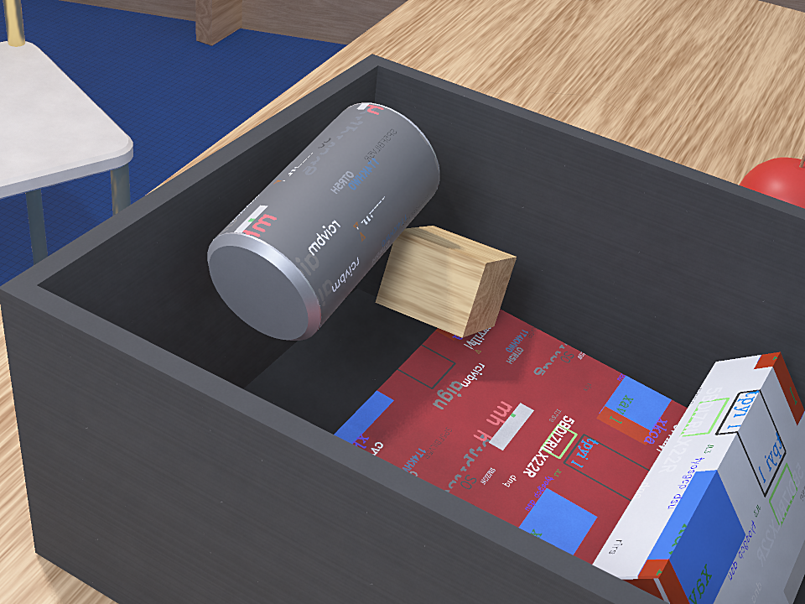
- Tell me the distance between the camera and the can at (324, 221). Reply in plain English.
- Roughly 54.7 centimetres from the viewpoint.
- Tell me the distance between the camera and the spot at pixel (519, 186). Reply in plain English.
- Roughly 68.2 centimetres from the viewpoint.
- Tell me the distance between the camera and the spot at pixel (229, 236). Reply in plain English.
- Roughly 54.1 centimetres from the viewpoint.
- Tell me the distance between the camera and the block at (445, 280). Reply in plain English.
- Roughly 61.3 centimetres from the viewpoint.
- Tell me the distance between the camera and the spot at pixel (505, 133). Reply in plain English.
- Roughly 66.9 centimetres from the viewpoint.
